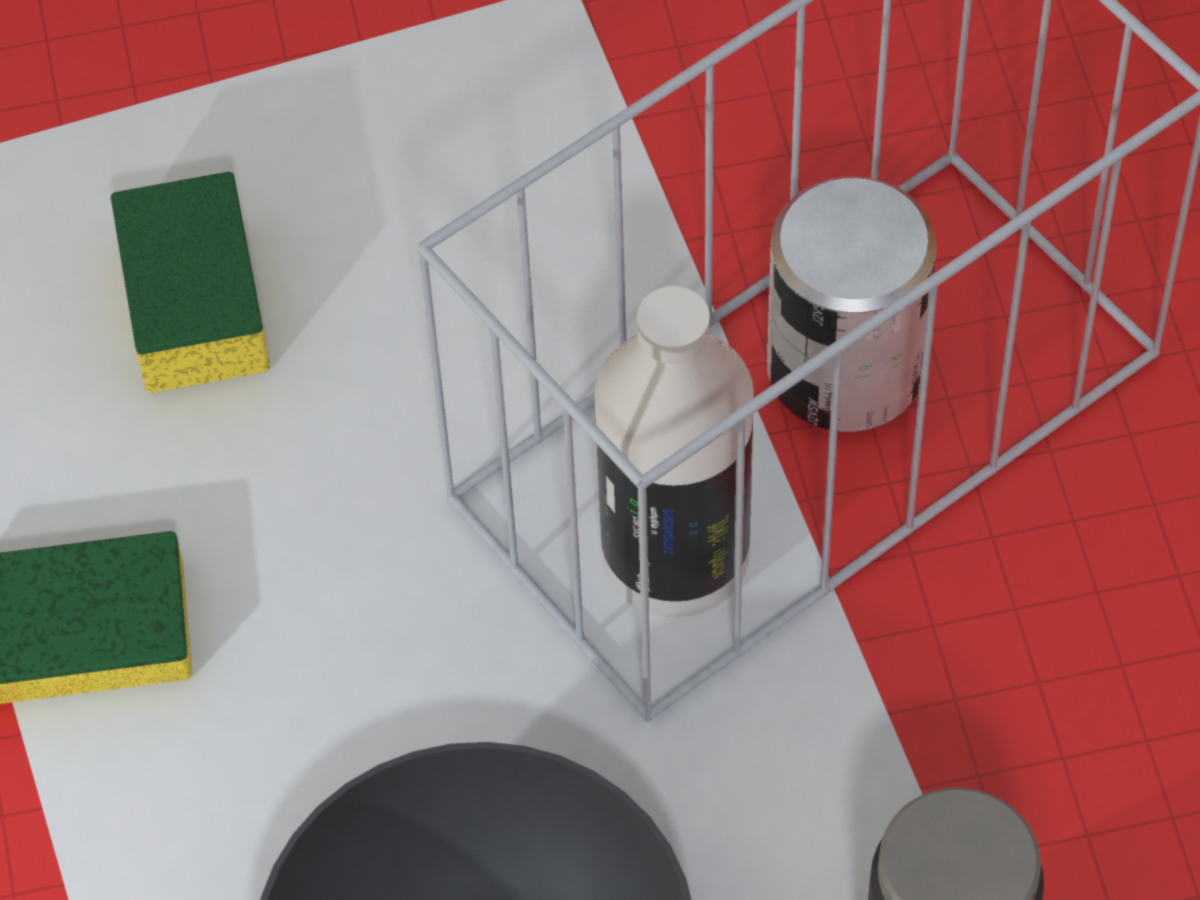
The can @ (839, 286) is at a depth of 1.59 m.
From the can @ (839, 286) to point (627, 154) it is 0.21 m.
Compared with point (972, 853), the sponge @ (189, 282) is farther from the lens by 0.27 m.
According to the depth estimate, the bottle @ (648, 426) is 1.51 m from the camera.
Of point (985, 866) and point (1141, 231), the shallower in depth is point (985, 866).
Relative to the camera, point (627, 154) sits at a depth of 1.76 m.
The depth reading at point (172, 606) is 1.61 m.
